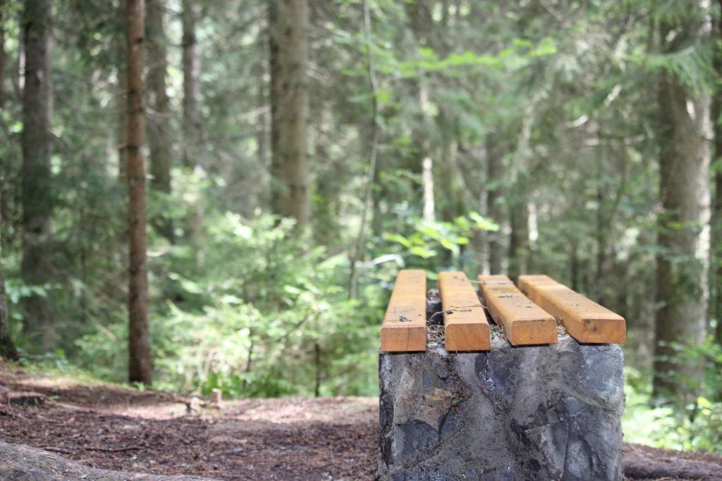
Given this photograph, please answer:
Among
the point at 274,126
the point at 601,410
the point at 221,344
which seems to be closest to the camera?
the point at 601,410

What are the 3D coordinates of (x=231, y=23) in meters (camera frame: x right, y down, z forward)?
(-3.11, -5.23, 14.77)

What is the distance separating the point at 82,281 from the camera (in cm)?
895

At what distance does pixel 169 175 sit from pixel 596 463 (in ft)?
38.5

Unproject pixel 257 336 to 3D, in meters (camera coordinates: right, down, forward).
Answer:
(-1.18, 1.09, 7.00)

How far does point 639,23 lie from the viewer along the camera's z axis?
478 inches

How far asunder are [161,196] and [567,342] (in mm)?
7739

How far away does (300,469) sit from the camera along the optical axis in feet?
11.9

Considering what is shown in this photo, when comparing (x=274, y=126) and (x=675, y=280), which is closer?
(x=675, y=280)

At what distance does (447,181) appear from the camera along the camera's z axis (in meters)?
13.3

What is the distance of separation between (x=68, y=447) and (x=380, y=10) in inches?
346

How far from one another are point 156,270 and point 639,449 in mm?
9005

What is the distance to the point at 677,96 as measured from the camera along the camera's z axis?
10062 mm

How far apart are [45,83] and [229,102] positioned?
6031 mm

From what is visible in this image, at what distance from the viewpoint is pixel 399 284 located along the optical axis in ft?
14.8

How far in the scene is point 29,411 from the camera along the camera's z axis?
13.6 ft

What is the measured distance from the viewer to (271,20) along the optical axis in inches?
474

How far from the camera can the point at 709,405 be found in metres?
6.21

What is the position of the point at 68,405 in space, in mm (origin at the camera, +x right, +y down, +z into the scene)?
(-2220, 1259, 4664)

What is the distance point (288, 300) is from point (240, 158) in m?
3.49

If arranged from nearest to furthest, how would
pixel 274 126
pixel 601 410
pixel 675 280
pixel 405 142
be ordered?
pixel 601 410 → pixel 405 142 → pixel 675 280 → pixel 274 126

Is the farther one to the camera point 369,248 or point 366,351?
point 369,248

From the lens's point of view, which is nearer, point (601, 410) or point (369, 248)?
point (601, 410)
